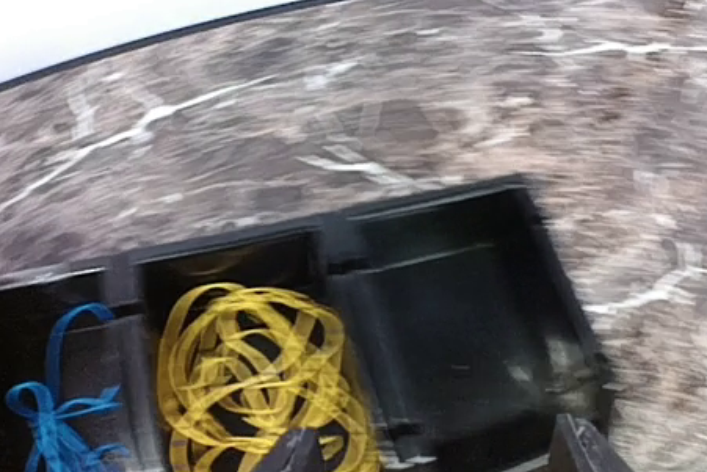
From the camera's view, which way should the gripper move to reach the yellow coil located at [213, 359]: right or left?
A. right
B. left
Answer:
B.
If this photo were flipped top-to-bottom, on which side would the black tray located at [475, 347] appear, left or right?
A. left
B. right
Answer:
B.
